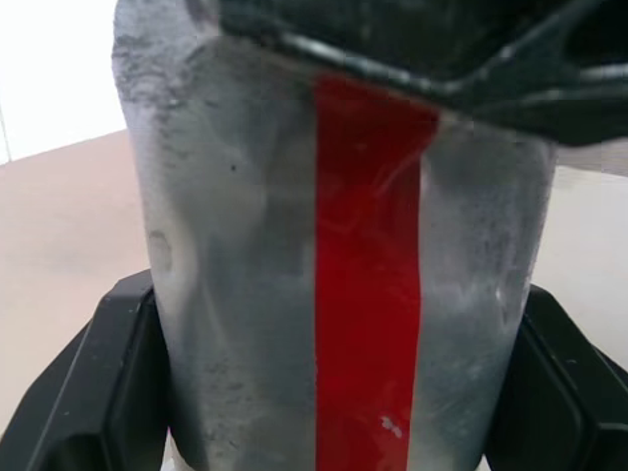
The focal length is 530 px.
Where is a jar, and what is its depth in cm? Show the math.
Pixel: (341, 304)
Opposite edges: (149, 246), (536, 246)
Size in the image = 536 - 149 = 387 px
Physical size ≈ 4.5 cm
Depth = focal length × physical size / size in the image = 530 × 4.5 / 387 = 6.2 cm
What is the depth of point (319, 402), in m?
0.063
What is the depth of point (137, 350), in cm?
6.9
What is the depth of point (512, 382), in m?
0.071
